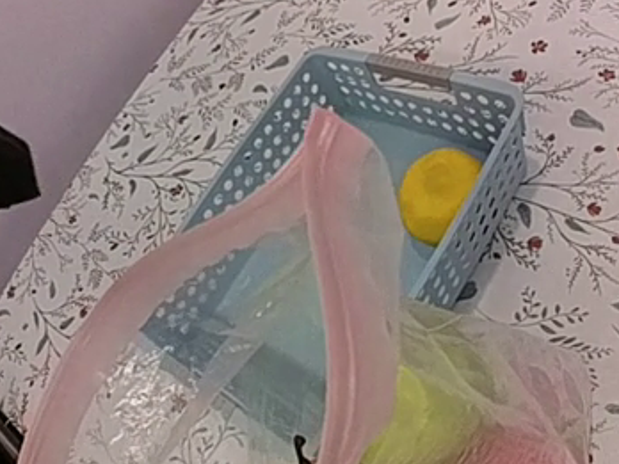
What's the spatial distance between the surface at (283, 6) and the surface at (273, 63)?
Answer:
Approximately 10.5 cm
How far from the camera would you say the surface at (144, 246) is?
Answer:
Approximately 61.9 cm
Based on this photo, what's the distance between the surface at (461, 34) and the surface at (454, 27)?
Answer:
Approximately 1.5 cm
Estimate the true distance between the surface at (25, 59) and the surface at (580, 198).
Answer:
Approximately 66.1 cm
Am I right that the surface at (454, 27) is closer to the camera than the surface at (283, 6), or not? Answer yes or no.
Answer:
Yes
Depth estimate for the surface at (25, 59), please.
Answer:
Approximately 70.0 cm
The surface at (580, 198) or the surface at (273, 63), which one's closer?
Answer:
The surface at (580, 198)
